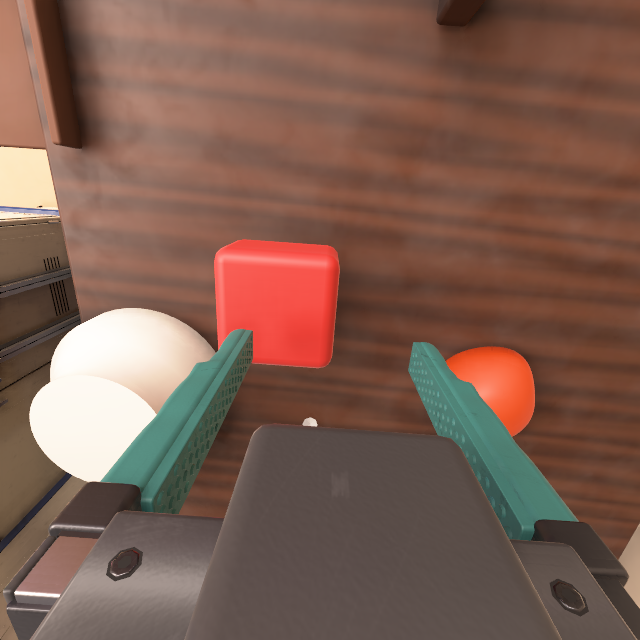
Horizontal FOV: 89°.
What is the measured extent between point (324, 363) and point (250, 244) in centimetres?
8.3

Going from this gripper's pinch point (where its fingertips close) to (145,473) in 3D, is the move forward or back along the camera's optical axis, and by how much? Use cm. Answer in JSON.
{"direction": "back", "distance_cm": 9.1}

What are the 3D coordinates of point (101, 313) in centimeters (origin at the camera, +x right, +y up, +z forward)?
(-18.9, 0.6, 28.0)

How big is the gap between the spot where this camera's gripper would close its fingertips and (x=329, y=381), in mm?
136

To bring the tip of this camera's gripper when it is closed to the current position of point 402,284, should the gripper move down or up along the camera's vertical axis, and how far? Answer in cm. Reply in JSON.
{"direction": "up", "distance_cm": 4.5}

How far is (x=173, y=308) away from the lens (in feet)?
0.91

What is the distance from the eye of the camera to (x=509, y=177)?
23.4 centimetres

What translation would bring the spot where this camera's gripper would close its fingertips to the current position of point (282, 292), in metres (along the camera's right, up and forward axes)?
(-0.027, 0.031, 0.010)

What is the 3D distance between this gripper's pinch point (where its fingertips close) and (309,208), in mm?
127

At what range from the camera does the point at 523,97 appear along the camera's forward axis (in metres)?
0.22

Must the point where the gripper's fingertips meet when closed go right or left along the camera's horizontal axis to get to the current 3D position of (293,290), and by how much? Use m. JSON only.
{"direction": "left", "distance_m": 0.021}

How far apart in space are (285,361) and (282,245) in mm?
70

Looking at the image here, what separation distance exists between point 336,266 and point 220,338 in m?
0.08

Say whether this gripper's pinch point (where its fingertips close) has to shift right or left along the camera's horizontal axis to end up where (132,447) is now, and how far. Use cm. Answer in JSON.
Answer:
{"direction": "left", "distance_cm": 5.5}

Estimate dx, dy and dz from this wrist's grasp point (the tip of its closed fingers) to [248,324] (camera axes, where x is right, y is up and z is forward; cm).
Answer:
(-4.7, 1.3, 1.7)

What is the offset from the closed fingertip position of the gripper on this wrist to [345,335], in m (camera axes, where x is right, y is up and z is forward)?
(0.016, 0.002, 0.113)

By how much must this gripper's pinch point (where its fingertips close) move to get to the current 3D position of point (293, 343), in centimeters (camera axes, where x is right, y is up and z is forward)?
(-2.1, 0.2, 2.1)

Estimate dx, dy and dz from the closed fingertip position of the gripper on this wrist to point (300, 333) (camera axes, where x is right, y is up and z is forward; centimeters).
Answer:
(-1.7, 0.8, 1.8)

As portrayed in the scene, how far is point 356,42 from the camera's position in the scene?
20.9 centimetres

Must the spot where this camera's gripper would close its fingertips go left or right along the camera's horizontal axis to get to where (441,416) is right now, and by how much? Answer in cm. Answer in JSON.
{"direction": "right", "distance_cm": 3.9}
